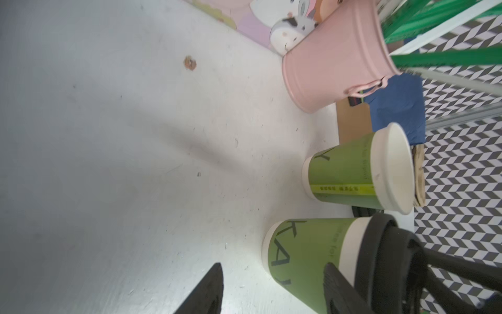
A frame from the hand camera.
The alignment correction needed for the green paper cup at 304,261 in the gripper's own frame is 1.2 in to the right and 1.7 in down.
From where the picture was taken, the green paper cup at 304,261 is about 5.8 in away.
